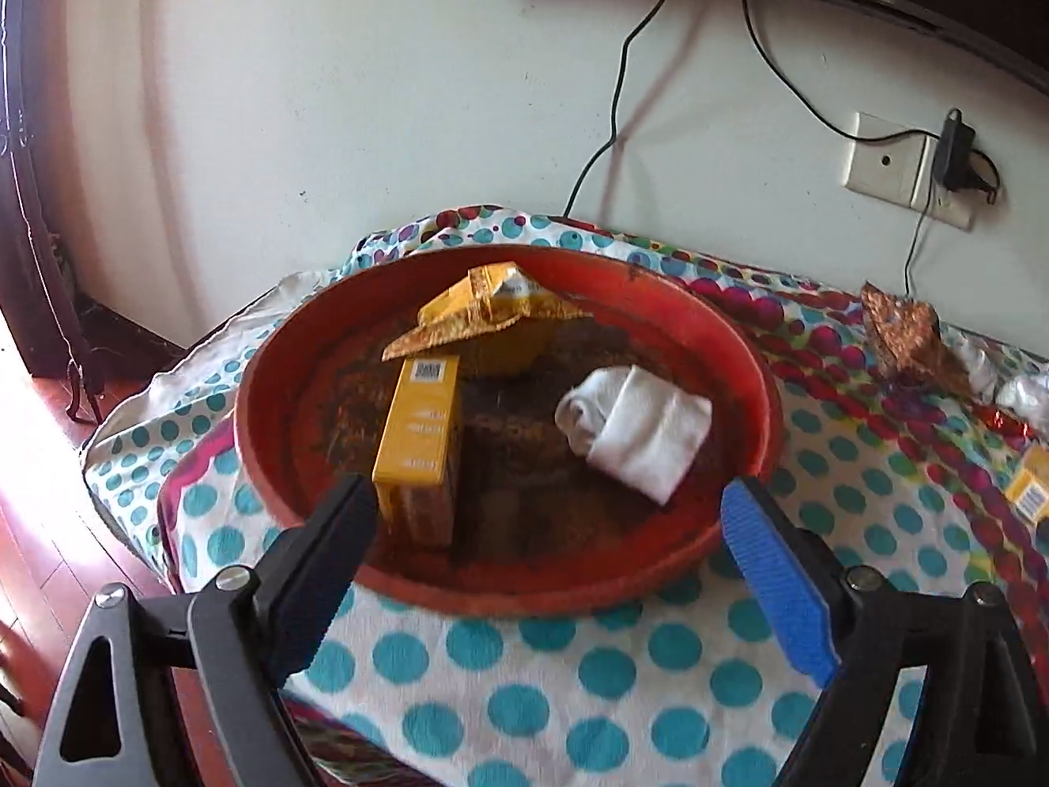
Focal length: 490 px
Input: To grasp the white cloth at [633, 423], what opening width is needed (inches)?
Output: I'd say 2.9 inches.
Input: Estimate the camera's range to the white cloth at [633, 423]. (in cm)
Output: Maybe 24.5 centimetres.
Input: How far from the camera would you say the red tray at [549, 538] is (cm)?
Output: Roughly 22.7 centimetres.
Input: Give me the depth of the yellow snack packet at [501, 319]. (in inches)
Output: I'd say 10.8 inches.
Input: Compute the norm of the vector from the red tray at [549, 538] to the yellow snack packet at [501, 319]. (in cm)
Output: Roughly 12.2 centimetres.
